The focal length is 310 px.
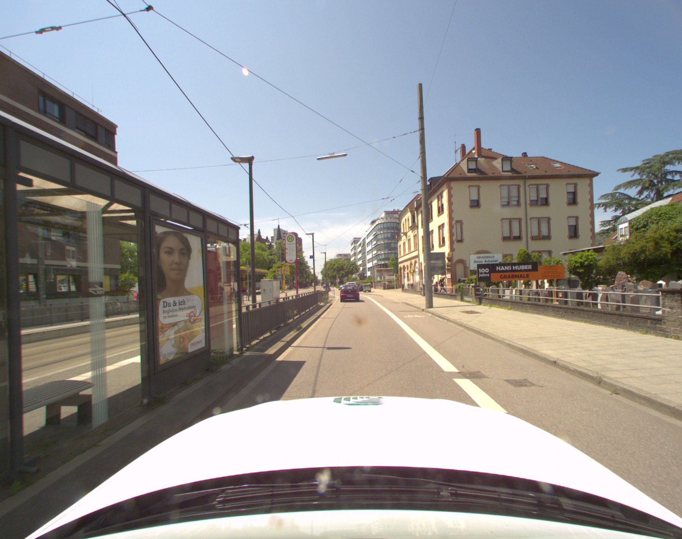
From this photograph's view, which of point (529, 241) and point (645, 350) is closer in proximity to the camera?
point (645, 350)

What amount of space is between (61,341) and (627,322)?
1735cm

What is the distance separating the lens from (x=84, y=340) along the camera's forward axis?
35.8 ft

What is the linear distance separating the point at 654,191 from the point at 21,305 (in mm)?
87836

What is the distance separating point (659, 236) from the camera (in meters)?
15.3

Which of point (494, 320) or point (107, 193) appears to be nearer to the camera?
point (107, 193)

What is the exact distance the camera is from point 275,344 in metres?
7.14

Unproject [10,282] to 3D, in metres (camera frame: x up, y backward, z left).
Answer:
(-0.10, -2.33, 2.39)

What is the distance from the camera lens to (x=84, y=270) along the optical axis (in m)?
26.4

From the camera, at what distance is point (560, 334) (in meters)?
7.27

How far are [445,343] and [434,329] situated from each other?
204 centimetres

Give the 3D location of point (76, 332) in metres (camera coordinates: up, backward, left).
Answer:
(-2.47, -12.46, 10.42)

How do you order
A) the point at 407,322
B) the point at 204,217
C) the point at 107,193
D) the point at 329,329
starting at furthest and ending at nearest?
the point at 407,322 → the point at 329,329 → the point at 204,217 → the point at 107,193

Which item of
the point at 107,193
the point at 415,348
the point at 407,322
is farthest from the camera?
the point at 407,322

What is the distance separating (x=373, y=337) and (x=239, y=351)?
12.2 ft

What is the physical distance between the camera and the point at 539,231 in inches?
1172

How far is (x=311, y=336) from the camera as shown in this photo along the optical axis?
29.3 ft

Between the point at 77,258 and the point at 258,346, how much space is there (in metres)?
27.2

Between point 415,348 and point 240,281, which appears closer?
point 240,281

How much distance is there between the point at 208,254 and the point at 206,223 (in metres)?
0.51

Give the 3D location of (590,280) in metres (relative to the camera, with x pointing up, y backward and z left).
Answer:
(-0.66, -17.67, -15.04)

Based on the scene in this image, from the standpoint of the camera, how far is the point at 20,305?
7.66 feet

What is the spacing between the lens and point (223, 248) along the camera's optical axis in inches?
228
